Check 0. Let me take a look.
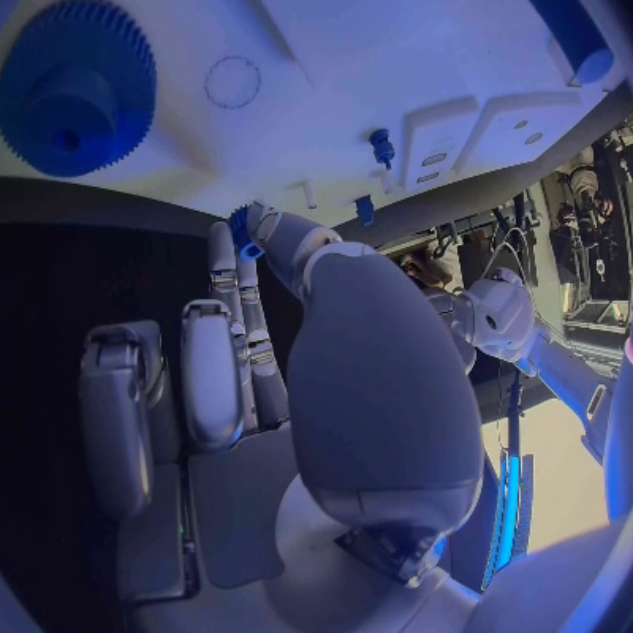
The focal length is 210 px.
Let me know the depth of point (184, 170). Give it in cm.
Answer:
From where the picture was taken, point (184, 170) is about 9.7cm away.
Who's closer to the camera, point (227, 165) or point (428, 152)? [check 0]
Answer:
Looking at point (227, 165) and point (428, 152), what sits nearer the lens is point (227, 165).
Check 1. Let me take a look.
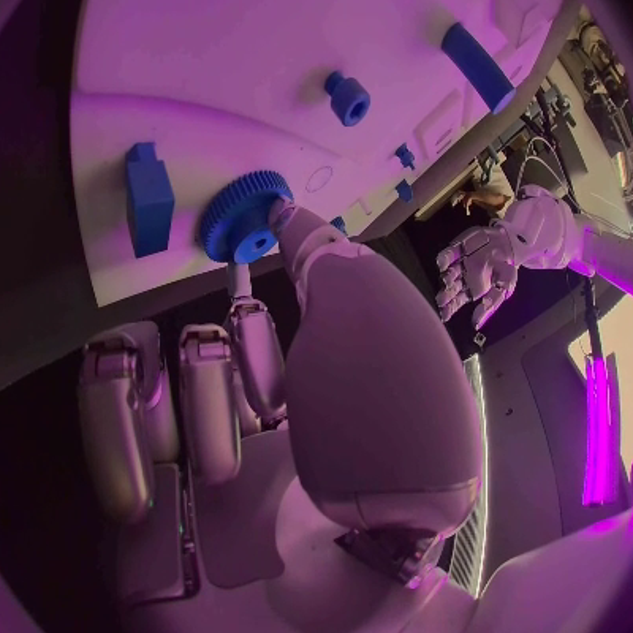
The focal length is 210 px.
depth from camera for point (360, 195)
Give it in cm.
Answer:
The range from the camera to point (360, 195) is 21.9cm.
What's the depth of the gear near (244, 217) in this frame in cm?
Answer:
Along the camera's viewing axis, the gear near (244, 217) is 10.6cm out.
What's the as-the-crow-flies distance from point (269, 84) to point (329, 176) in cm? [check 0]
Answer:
distance from point (269, 84) to point (329, 176) is roughly 10.0cm
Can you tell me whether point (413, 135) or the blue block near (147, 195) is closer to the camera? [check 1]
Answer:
Point (413, 135) and the blue block near (147, 195) differ in depth, and the closer of them is the blue block near (147, 195).
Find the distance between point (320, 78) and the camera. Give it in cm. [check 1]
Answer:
Judging by eye, point (320, 78) is 5.8cm from the camera.
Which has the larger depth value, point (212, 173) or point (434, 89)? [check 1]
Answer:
Between point (212, 173) and point (434, 89), the greater distance from the camera belongs to point (434, 89).
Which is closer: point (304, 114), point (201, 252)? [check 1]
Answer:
In the depth comparison of point (304, 114) and point (201, 252), the closer one is point (304, 114).
